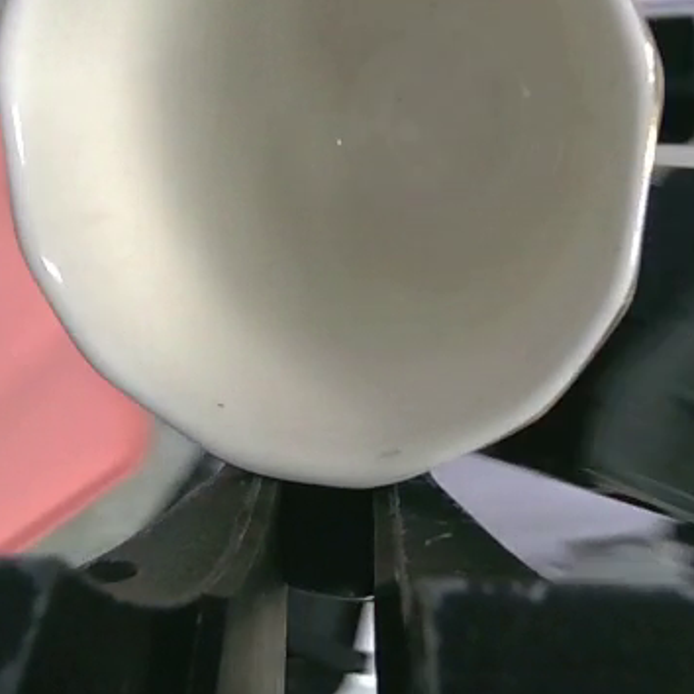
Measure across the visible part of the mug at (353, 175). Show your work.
Physical size ≈ 7.7 cm
Edges: (10, 175), (647, 175)
Size in the image = 647 - 10 = 637 px
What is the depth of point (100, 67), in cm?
9.9
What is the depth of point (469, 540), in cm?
8.6
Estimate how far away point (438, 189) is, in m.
0.118
